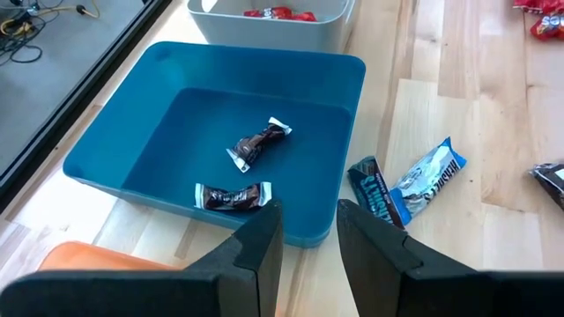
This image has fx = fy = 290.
fingertips to the teal rectangular plastic tray at pixel (200,93), forward component along the gripper's axis only? Tell me briefly. 28.8 cm or so.
In the gripper's own frame, what's the up/down move from the current aim to the teal rectangular plastic tray at pixel (200,93)? Tell me briefly. Go 1.1 cm up.
With respect to the gripper, is the teal rectangular plastic tray at pixel (200,93) located on the left or on the right? Tell me briefly. Left.
